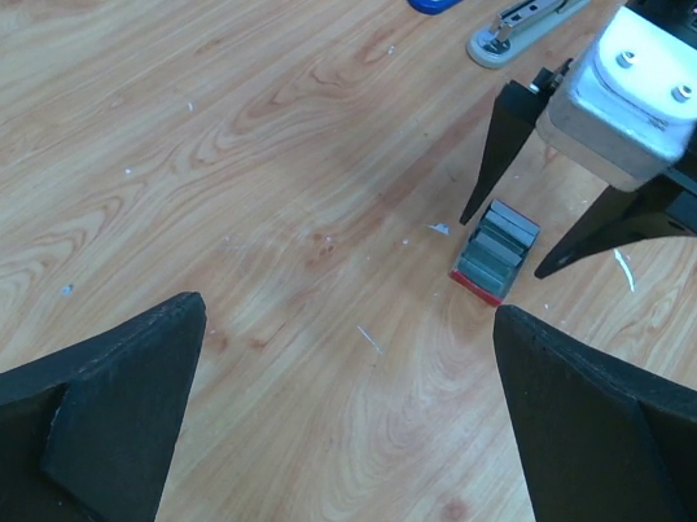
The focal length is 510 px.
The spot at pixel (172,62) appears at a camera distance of 0.36 m.
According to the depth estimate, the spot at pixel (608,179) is 0.17 m from the camera.
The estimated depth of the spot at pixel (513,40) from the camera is 0.42 m.
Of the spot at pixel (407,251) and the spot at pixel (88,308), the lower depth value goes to the spot at pixel (88,308).
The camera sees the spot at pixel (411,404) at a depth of 0.30 m.
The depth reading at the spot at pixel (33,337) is 0.27 m.
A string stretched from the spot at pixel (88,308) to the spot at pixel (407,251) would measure 0.19 m.
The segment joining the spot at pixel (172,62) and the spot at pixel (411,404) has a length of 0.29 m.
